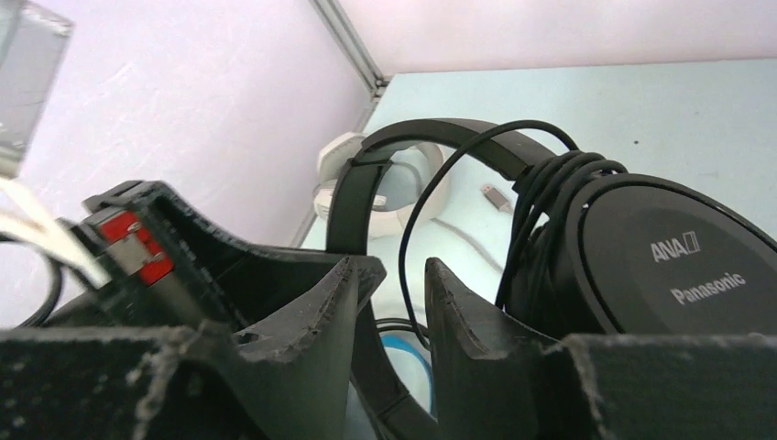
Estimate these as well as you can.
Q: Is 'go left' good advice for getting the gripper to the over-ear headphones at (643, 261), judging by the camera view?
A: no
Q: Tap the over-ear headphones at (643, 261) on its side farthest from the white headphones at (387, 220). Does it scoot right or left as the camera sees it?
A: left
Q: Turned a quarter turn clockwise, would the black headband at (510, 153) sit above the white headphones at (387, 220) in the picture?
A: no
